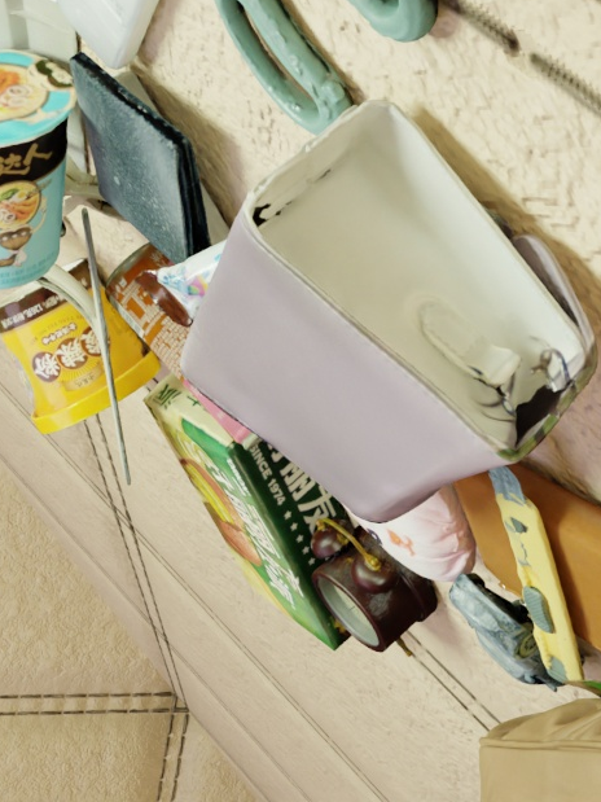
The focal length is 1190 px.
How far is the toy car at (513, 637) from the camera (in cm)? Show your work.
Endpoints: (471, 572), (554, 689)
True size ≈ 8.2 cm
Size in pixels = √((554 − 471)² + (689 − 572)²) = 143 px
Depth = focal length × true size / size in pixels = 1190 × 8.2 / 143 = 68.2 cm
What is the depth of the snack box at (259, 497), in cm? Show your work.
Endpoints: (167, 377), (336, 649)
True size ≈ 24.8 cm
Size in pixels = √((336 − 167)² + (649 − 377)²) = 320 px
Depth = focal length × true size / size in pixels = 1190 × 24.8 / 320 = 92.2 cm
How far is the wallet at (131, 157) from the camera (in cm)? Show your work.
Endpoints: (74, 56), (209, 246)
True size ≈ 13.3 cm
Size in pixels = √((209 − 74)² + (246 − 56)²) = 233 px
Depth = focal length × true size / size in pixels = 1190 × 13.3 / 233 = 67.9 cm
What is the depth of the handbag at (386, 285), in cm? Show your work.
Endpoints: (250, 193), (531, 453)
True size ≈ 17.1 cm
Size in pixels = √((531 − 250)² + (453 − 193)²) = 383 px
Depth = focal length × true size / size in pixels = 1190 × 17.1 / 383 = 53.1 cm
